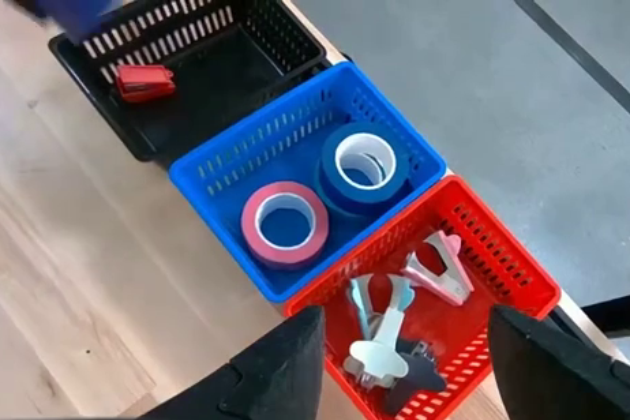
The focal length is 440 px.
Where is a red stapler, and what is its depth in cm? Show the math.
Position in the image: (146, 82)
Endpoints: (145, 66), (145, 101)
Size in the image = 101 - 66 = 35 px
Actual size ~ 2.6 cm
Depth = focal length * actual size / size in the image = 440 * 2.6 / 35 = 32.7 cm
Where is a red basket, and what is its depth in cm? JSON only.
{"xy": [472, 252], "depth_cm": 33.4}
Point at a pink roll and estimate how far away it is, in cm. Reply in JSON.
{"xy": [284, 221], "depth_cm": 33.0}
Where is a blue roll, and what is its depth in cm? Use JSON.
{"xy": [363, 168], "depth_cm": 33.6}
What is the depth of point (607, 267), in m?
1.299
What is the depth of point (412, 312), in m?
0.325
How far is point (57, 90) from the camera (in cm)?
33.6
